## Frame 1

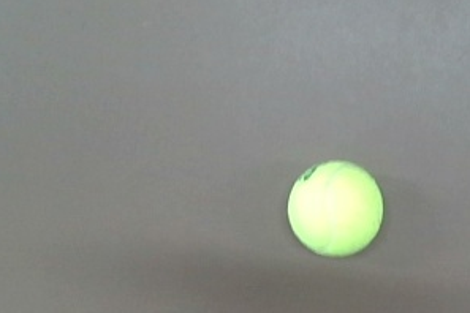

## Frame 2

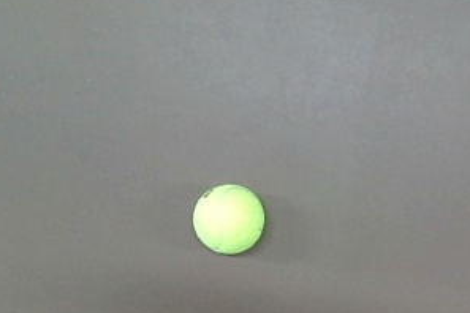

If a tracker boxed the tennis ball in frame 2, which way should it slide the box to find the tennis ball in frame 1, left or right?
right
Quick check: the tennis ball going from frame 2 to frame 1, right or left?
right
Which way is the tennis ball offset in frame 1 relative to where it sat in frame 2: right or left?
right
